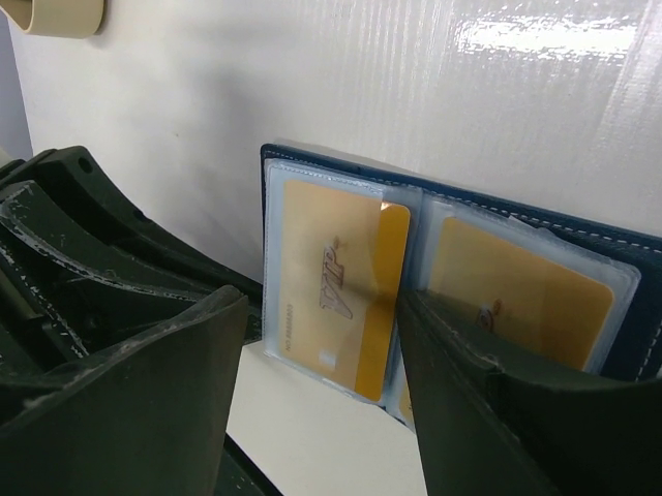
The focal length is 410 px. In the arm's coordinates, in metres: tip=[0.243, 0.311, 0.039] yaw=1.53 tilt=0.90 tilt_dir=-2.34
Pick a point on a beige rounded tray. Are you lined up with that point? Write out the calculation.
Beige rounded tray: pixel (49, 18)
Going straight down, the gripper lands at: (345, 285)
Offset right in the image ~ -0.225 m
Offset up in the image ~ 0.119 m
Image right, in the arm's axes = (cos(yaw), sin(yaw)) = (cos(1.53), sin(1.53)) = (0.041, 0.999)
Image up, in the arm's axes = (-sin(yaw), cos(yaw)) = (-0.999, 0.041)
Move = offset right * image right + offset up * image up = -0.225 * (0.041, 0.999) + 0.119 * (-0.999, 0.041) = (-0.128, -0.220) m
Goal = tip + move = (0.243, 0.311) + (-0.128, -0.220) = (0.115, 0.091) m
Length of the move = sqrt((-0.128)**2 + (-0.220)**2) = 0.255 m
Lined up (within 0.02 m)? 0.255 >= 0.02, so no
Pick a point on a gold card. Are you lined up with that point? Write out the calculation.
Gold card: pixel (522, 297)
Going straight down, the gripper lands at: (345, 285)
Offset right in the image ~ 0.063 m
Offset up in the image ~ 0.014 m, after correcting for the viewing angle (in raw pixels, the point is below the landing spot)
Image right, in the arm's axes = (cos(yaw), sin(yaw)) = (cos(1.53), sin(1.53)) = (0.041, 0.999)
Image up, in the arm's axes = (-sin(yaw), cos(yaw)) = (-0.999, 0.041)
Move = offset right * image right + offset up * image up = 0.063 * (0.041, 0.999) + 0.014 * (-0.999, 0.041) = (-0.011, 0.064) m
Goal = tip + move = (0.243, 0.311) + (-0.011, 0.064) = (0.232, 0.375) m
Length of the move = sqrt((-0.011)**2 + 0.064**2) = 0.065 m
Lined up (within 0.02 m)? 0.065 >= 0.02, so no
